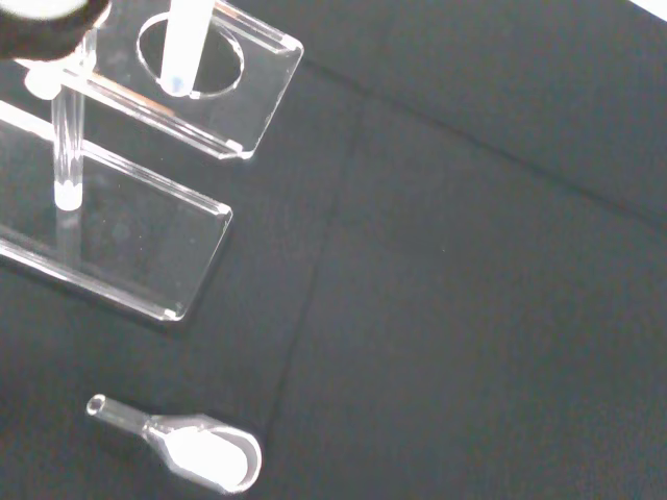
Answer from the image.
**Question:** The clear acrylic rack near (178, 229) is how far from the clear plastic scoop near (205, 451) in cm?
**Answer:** about 15.3 cm

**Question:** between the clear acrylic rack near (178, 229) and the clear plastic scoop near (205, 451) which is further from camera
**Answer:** the clear acrylic rack

